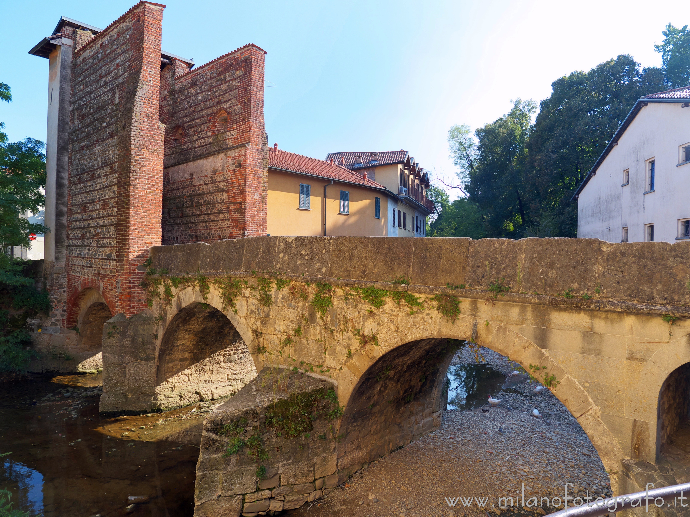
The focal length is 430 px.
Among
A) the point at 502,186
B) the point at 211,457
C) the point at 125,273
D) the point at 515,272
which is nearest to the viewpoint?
the point at 515,272

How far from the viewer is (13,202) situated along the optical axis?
12.0m

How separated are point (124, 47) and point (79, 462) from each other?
948 cm

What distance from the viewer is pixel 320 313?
6.31 metres

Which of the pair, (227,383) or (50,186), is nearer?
(227,383)

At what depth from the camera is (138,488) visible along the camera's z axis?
22.7 feet

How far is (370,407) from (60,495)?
5060 millimetres

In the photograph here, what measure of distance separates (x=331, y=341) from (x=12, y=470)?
628 centimetres

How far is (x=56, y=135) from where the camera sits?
1316cm

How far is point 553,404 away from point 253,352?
24.9 feet

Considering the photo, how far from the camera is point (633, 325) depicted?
386cm

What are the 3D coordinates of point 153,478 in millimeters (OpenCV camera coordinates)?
(-3265, 3753, 7238)

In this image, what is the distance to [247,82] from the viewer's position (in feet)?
35.3

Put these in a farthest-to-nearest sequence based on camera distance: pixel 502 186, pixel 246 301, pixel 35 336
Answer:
pixel 502 186 > pixel 35 336 > pixel 246 301

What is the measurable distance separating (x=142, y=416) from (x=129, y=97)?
7.47 m

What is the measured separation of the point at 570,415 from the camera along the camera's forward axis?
956 cm

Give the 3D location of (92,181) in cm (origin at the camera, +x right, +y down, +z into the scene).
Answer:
(-696, -211, 1172)

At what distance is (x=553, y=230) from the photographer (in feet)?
79.3

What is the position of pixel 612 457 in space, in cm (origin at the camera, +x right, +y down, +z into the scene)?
(251, 187, 399)

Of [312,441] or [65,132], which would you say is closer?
[312,441]

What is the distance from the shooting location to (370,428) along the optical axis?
22.5 feet

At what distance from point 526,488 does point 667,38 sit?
28954mm

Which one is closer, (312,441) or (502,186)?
(312,441)
